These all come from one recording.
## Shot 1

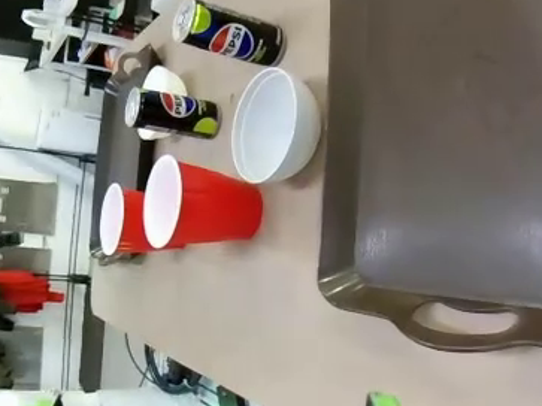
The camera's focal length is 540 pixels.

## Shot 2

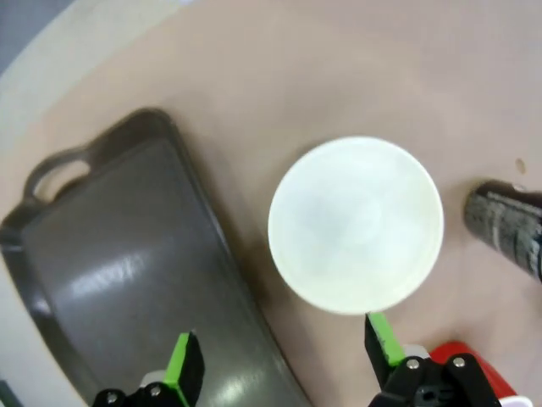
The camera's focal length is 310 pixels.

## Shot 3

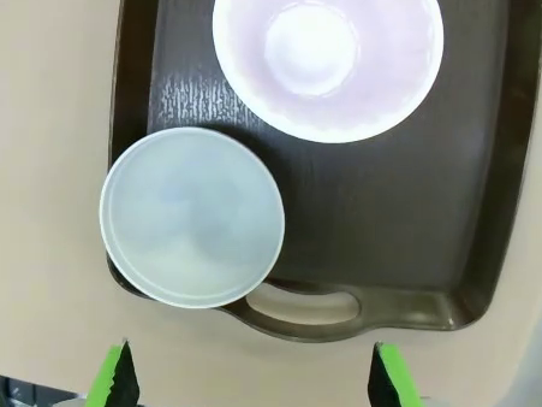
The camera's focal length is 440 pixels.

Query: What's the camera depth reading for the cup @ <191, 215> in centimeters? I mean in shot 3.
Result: 31.0
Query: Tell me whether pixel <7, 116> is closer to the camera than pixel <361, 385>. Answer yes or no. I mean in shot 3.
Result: Yes
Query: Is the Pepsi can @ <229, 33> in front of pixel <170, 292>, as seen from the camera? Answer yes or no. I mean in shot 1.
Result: Yes
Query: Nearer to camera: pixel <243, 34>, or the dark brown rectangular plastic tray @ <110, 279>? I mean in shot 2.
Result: pixel <243, 34>
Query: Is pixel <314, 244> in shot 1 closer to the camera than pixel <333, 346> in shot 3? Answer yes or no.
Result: No
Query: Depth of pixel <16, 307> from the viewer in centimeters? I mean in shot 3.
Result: 33.3
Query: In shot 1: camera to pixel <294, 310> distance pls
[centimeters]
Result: 52.0
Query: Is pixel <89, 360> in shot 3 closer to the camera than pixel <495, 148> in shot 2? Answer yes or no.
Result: No
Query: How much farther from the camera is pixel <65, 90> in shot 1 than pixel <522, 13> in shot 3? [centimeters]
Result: 398.8
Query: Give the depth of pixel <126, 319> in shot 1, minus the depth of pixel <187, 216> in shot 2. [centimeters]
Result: 70.0
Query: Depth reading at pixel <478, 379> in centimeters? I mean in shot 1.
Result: 33.3
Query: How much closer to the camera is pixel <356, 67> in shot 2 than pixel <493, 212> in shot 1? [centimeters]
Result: 13.1
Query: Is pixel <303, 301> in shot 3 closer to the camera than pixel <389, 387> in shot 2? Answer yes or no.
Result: No
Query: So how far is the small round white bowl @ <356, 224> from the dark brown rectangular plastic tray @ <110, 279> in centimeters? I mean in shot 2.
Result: 21.6
